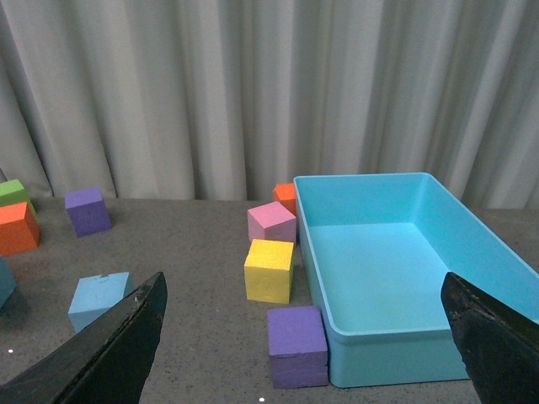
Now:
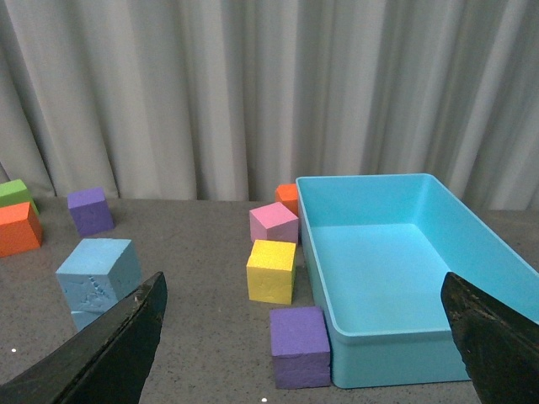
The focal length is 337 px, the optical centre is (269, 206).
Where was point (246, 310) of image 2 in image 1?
[243, 309]
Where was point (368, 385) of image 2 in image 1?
[366, 385]
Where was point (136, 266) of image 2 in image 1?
[134, 266]
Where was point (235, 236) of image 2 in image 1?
[233, 235]
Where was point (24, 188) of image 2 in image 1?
[21, 188]
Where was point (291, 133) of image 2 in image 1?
[289, 132]
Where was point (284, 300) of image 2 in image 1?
[281, 300]
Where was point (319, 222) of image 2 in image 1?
[317, 221]
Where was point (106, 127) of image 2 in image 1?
[104, 127]
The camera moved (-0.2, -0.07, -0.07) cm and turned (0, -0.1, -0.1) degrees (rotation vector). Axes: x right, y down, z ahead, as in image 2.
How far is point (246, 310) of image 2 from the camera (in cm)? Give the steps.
In image 1: (243, 309)
Lens distortion: small
Without the rotation = (243, 309) rotated by (0, 0.1, 0.1) degrees = (243, 309)
Disparity in x = 243 - 246 = -3 px, too small to triangulate
Depth: about 45.0 cm
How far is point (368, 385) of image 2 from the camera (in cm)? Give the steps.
In image 1: (366, 385)
Lens distortion: small
Without the rotation = (366, 385) rotated by (0, 0.1, 0.1) degrees = (366, 385)
Disparity in x = 366 - 368 = -2 px, too small to triangulate
Depth: about 34.9 cm
